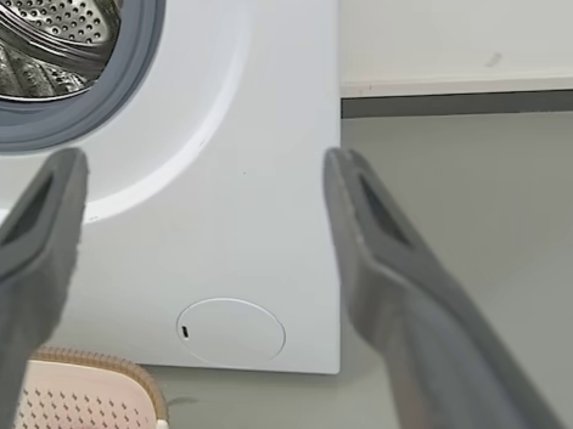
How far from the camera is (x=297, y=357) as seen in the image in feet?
2.242

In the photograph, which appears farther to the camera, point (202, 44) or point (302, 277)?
point (302, 277)

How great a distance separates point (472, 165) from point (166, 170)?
651 mm

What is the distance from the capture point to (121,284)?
24.41 inches

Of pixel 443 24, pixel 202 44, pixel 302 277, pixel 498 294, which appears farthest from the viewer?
pixel 443 24

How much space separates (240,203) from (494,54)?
2.389 feet

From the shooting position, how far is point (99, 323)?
0.663 meters

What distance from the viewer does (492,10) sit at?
103.5 centimetres

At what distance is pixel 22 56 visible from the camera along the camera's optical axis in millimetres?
817

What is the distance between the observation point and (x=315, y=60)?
454mm

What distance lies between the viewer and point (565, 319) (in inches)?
31.15

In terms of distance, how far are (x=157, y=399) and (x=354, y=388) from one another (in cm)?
27.0

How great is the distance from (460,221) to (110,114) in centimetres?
59.0

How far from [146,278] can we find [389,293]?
0.552 m

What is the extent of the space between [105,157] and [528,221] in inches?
25.39

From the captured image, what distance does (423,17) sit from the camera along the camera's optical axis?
1.044 metres

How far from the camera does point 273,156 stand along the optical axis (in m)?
0.512

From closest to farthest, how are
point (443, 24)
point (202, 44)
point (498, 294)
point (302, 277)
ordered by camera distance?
point (202, 44)
point (302, 277)
point (498, 294)
point (443, 24)

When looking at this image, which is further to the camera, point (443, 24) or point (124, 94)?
point (443, 24)

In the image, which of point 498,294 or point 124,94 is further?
point 498,294

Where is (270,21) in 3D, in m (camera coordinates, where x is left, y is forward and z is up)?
(0.012, 0.434, 0.143)

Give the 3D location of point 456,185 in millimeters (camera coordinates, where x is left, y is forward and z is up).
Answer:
(-264, 1004, 49)

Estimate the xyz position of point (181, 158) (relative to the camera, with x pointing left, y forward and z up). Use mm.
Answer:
(94, 524, 49)
